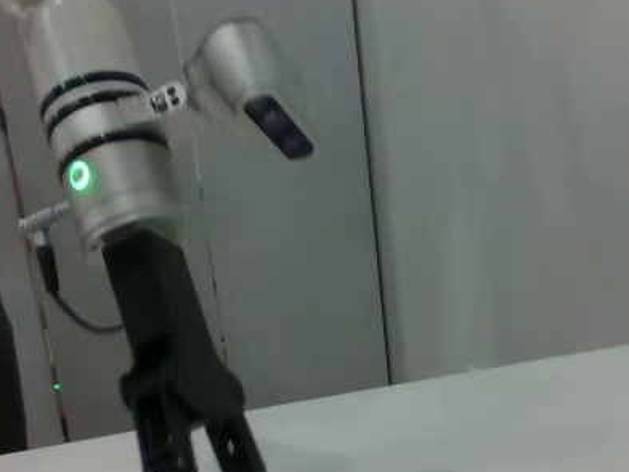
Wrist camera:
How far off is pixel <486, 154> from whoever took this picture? 5.6 feet
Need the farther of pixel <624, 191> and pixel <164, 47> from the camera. pixel <164, 47>
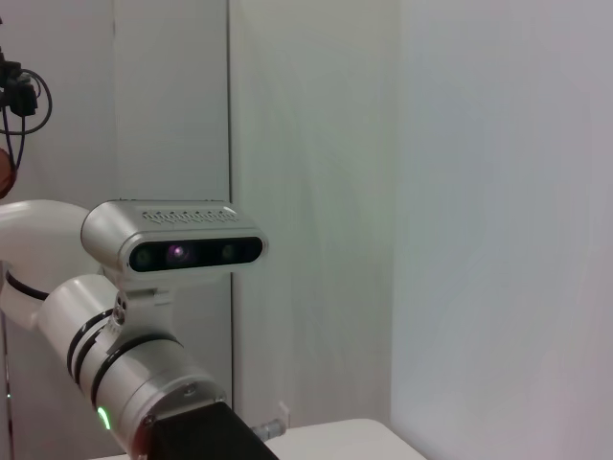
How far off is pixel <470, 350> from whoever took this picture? 2.2 feet
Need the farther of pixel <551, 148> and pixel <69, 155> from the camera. pixel <69, 155>
